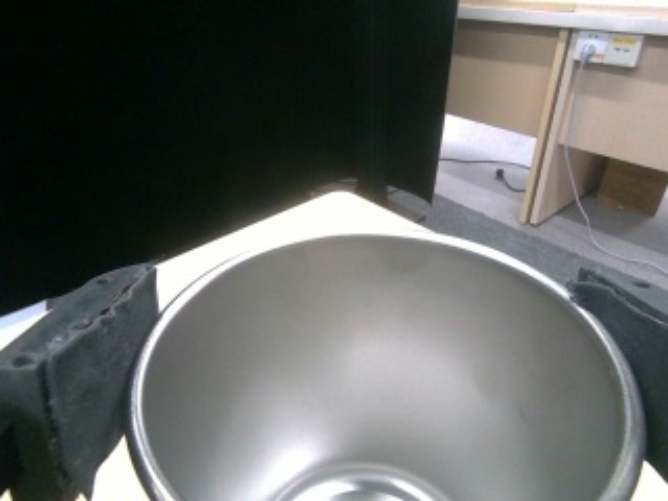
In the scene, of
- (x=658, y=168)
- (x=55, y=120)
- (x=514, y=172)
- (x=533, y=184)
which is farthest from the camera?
(x=514, y=172)

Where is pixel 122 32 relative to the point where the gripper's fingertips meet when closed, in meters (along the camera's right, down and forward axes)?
(-0.345, -0.356, 0.599)

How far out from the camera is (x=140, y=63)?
29.67 inches

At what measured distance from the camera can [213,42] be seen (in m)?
0.847

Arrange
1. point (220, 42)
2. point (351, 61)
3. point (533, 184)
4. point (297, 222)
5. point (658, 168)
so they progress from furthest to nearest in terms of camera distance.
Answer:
point (533, 184), point (658, 168), point (351, 61), point (220, 42), point (297, 222)

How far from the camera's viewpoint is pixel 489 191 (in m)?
2.004

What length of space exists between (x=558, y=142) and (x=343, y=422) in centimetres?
168.0

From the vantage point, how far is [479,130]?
259.8cm

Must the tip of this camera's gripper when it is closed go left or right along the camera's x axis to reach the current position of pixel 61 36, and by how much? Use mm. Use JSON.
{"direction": "left", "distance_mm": 405}

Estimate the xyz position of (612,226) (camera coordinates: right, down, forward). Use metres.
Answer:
(1.046, -0.090, 1.733)

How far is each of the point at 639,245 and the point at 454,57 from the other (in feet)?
3.119

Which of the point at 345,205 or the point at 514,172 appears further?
the point at 514,172

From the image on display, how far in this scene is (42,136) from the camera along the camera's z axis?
676mm

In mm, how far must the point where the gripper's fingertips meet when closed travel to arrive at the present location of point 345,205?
481

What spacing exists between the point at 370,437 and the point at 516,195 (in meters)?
2.014

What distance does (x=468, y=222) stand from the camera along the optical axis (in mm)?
1798

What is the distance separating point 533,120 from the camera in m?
1.590

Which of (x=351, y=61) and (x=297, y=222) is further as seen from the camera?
(x=351, y=61)

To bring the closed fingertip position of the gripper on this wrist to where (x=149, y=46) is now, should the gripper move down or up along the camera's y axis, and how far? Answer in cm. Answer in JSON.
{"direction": "up", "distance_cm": 35.2}

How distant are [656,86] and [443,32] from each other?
63.7 cm

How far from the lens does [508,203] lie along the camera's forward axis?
190.6cm

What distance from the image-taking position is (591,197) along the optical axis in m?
1.911

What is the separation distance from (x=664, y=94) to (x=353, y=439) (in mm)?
1579

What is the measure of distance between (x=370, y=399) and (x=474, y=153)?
240.1cm

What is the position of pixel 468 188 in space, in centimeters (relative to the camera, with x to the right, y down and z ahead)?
(59.3, -27.2, 202.4)

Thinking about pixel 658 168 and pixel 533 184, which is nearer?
pixel 658 168

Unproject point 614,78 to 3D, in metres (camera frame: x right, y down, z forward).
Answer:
(0.832, -0.511, 1.365)
